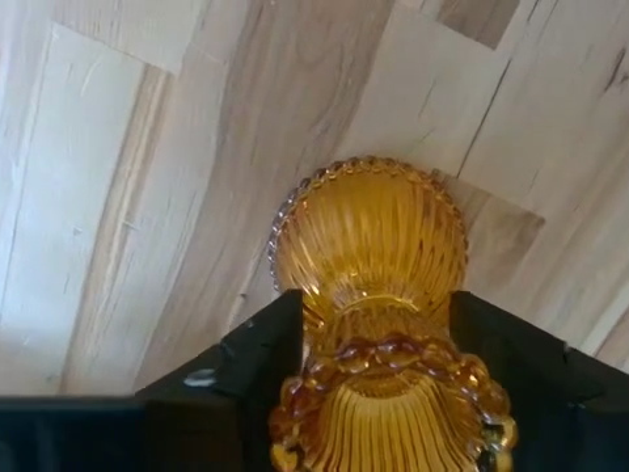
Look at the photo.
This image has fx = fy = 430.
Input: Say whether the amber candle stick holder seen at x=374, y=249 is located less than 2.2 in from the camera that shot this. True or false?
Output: false
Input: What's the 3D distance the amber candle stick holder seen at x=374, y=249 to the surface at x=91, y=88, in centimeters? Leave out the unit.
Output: 10.6
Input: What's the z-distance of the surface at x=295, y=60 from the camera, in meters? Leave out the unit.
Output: 0.133
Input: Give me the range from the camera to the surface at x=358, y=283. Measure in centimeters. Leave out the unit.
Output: 10.5
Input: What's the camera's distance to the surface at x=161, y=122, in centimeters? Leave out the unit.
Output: 14.3
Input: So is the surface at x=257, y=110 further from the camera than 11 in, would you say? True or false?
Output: false
